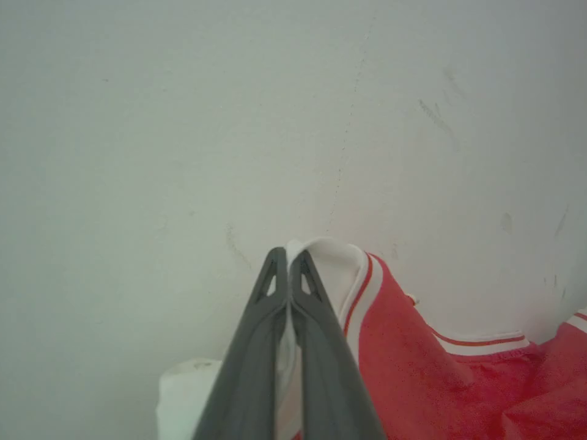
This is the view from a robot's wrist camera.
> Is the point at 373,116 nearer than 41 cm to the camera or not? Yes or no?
Yes.
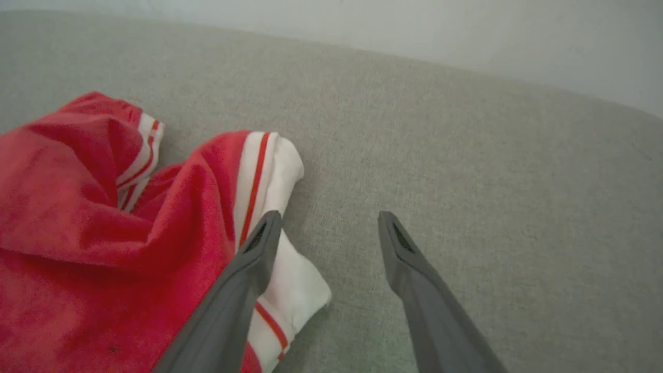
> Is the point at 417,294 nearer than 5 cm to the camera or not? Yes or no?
No.
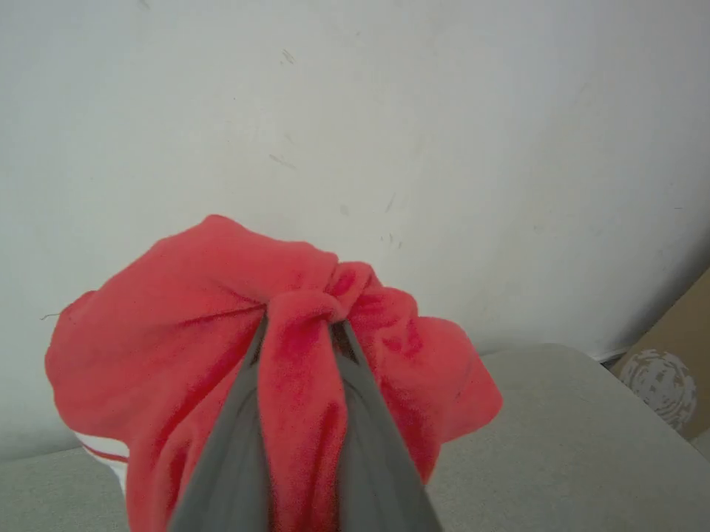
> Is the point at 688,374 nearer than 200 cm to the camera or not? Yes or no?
Yes.
